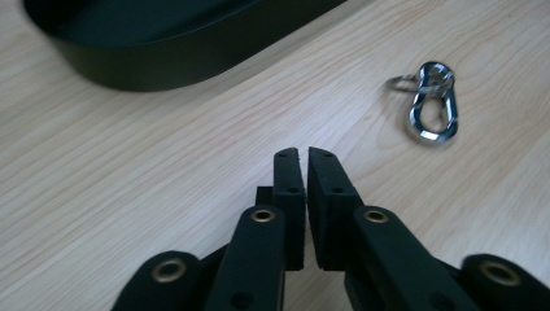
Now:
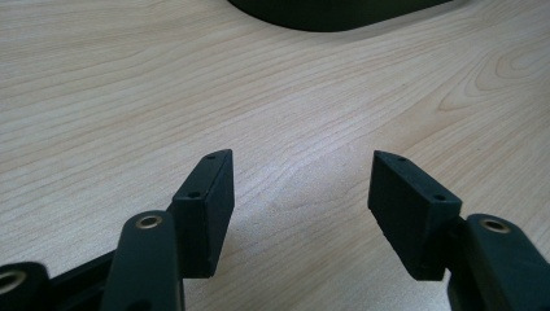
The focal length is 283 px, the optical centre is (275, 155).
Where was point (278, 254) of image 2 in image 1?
out of view
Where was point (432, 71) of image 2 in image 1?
[333, 115]
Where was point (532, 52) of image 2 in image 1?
[492, 40]
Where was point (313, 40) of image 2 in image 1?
[169, 105]
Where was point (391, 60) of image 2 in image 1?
[274, 110]
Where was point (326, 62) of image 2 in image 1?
[179, 139]
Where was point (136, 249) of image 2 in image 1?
on the gripper
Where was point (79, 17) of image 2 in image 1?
out of view
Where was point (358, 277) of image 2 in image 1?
out of view
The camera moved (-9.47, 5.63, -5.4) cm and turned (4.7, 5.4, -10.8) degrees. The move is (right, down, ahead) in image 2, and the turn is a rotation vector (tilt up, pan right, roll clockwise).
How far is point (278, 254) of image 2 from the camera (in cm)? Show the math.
Same point in image 1: out of view, so can't triangulate
Depth by eye ~ 11.4 cm
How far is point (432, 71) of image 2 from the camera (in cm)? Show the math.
Same point in image 1: (333, 115)
Lens distortion: small
Without the rotation = (333, 115) rotated by (-4.7, -5.4, 10.8) degrees = (310, 148)
Disparity in x = 310 - 432 = -122 px
Pixels from centre = 310 - 275 = 35 px
Depth = (focal length * move right - pixels from centre * move ahead) / disparity = (283 * (-9.47) - 35 * (-5.4)) / (-122) = (-2680.01 - (-189)) / (-122) = -2491.01 / (-122) = 20.4 cm
